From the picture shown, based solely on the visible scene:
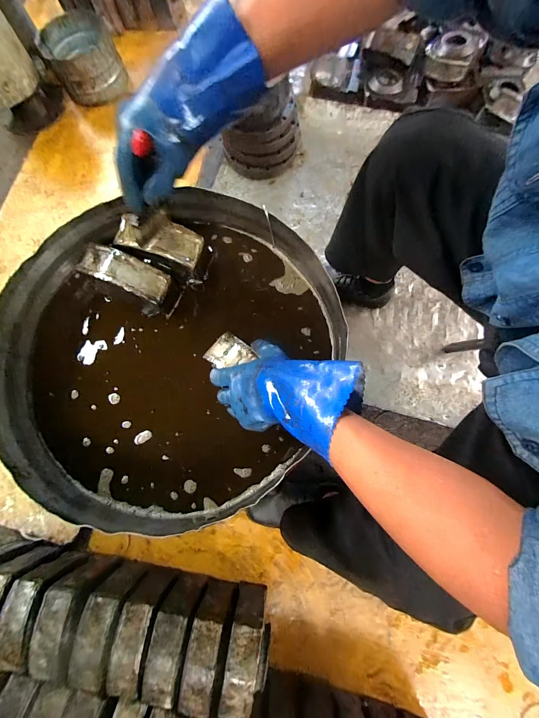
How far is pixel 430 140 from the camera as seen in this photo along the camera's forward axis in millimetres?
353

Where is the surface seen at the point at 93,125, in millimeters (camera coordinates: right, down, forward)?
(-726, -968, 1155)

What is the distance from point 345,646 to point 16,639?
73.2 cm

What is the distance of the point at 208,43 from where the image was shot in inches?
10.47

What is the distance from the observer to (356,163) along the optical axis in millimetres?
1006

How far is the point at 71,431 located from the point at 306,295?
503 mm

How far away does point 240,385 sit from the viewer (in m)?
0.37

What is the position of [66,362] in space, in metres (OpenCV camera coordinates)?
(-0.389, 0.005, 0.540)

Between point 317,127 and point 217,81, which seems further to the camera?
point 317,127

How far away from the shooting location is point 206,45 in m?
0.27

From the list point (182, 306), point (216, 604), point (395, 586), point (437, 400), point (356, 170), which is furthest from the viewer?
point (356, 170)

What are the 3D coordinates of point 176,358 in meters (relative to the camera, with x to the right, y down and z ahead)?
(-0.176, -0.002, 0.535)

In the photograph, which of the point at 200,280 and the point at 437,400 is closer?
the point at 200,280

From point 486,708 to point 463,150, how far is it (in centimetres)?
119.5

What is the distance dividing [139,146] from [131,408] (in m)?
0.40

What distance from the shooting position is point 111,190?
1.07m

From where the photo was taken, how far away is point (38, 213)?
102.8cm

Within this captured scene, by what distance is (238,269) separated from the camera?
57.5cm

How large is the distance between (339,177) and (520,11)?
90.3 cm

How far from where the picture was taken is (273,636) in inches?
27.94

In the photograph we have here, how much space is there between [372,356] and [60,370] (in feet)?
2.48

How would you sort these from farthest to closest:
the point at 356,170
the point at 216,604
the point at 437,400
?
the point at 356,170
the point at 437,400
the point at 216,604

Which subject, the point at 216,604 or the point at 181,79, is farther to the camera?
the point at 216,604
